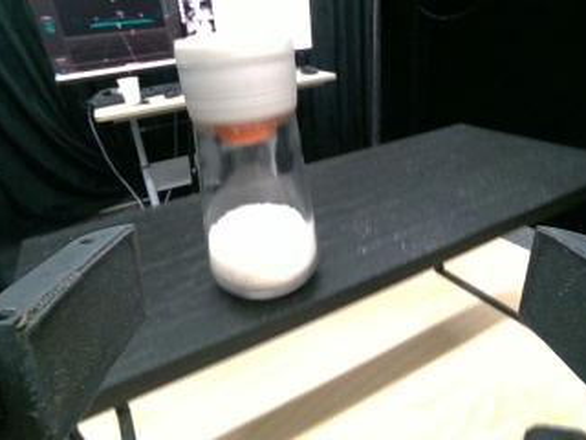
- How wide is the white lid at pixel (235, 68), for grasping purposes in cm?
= 3.6
